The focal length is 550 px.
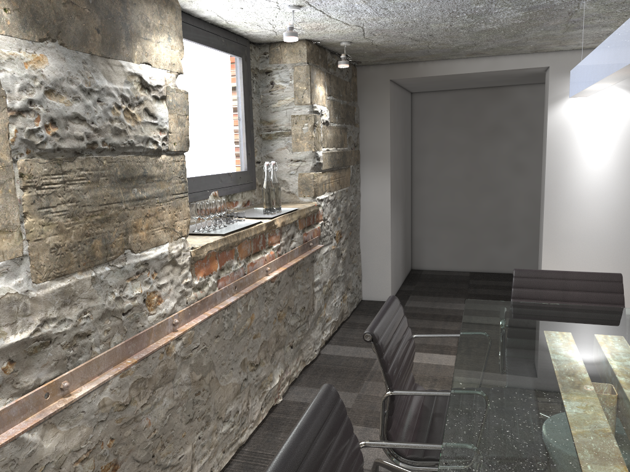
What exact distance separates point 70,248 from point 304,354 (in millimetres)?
2228

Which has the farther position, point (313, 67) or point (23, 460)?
point (313, 67)

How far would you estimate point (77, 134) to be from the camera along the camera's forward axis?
1.56 metres

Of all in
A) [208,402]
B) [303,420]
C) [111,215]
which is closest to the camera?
[303,420]

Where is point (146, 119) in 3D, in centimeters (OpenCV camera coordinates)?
(-58, -40, 188)

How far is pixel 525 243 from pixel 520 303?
146 inches

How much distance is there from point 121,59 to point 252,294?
1348 mm

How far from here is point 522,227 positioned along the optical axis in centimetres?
594

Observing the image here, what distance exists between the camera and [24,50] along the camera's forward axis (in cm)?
140

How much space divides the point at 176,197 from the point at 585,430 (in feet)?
5.06

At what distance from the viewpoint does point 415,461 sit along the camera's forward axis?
182 centimetres

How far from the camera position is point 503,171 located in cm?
590

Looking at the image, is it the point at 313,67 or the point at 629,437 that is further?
the point at 313,67

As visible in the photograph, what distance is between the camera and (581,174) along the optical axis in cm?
444

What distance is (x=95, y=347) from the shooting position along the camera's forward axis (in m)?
1.66

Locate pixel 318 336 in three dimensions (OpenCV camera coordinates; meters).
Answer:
(0.03, 0.70, 3.81)

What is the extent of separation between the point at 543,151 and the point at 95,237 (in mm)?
4119

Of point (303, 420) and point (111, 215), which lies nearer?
point (303, 420)

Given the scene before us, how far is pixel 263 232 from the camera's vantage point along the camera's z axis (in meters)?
2.82

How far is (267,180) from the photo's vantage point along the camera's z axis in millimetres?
3110

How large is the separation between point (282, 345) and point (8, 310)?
199 cm

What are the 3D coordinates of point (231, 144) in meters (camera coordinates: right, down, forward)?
(-0.52, -0.57, 3.38)

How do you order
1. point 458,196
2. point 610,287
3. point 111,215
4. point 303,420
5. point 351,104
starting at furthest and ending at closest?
1. point 458,196
2. point 351,104
3. point 610,287
4. point 111,215
5. point 303,420
